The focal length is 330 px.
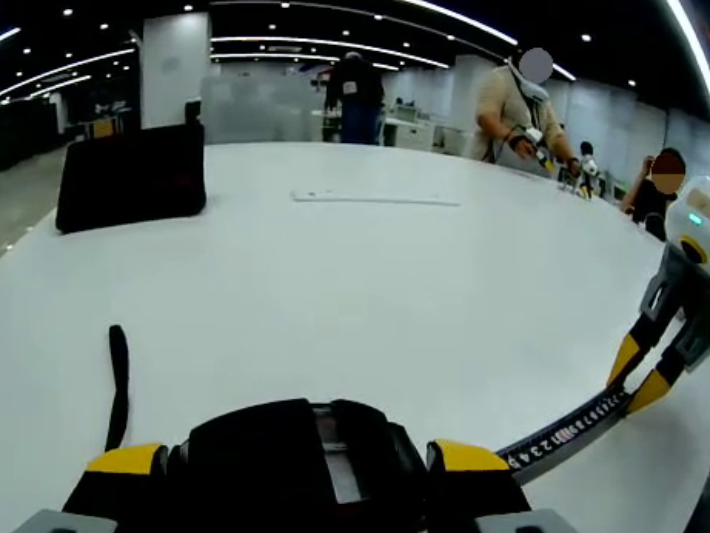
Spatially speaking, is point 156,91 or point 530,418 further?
point 156,91

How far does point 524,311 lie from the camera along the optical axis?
0.305 metres

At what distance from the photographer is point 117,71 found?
3.512 meters

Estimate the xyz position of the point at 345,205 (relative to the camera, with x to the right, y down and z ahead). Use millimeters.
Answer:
(-13, -94, 496)

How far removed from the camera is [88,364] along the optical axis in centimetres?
16.2

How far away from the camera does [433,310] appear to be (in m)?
0.287

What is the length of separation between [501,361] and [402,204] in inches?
14.02

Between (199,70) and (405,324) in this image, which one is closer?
(405,324)

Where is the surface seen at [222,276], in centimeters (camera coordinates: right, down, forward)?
(-12.1, 0.8, 28.2)

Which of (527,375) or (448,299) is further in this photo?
(448,299)

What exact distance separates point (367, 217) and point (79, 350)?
38.6 cm

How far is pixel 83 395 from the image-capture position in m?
0.141

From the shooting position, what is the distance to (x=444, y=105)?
5.904 metres

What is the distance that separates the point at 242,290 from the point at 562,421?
0.909 ft

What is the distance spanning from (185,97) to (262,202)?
4550 millimetres

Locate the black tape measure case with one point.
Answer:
(298, 484)

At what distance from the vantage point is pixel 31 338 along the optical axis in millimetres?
163

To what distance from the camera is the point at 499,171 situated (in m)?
1.173
